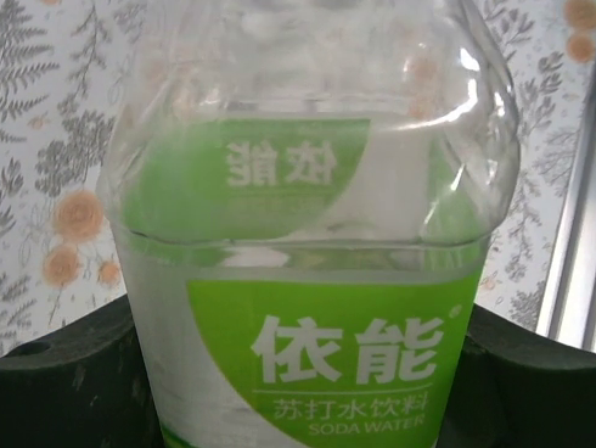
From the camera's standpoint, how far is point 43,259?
37.4cm

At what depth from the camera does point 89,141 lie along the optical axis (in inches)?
15.66

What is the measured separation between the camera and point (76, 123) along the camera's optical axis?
15.75 inches

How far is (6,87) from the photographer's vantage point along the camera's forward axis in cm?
40.3

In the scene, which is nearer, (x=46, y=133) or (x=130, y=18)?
(x=46, y=133)

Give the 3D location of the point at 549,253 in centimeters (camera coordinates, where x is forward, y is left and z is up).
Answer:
(40.5, -21.3, -2.5)

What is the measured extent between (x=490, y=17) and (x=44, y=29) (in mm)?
418

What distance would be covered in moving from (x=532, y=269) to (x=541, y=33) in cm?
23.2

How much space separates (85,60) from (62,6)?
0.201ft

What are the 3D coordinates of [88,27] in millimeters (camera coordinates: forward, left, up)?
(420, 191, 179)

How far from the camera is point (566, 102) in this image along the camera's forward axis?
437 mm

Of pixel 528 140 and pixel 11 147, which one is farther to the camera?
pixel 528 140

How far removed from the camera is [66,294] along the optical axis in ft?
1.215

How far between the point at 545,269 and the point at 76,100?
0.426 m

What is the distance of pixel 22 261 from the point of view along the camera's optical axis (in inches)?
14.69

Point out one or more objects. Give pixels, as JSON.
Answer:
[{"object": "green bottle", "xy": [310, 274]}]

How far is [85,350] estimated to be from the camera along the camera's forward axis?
0.255 ft
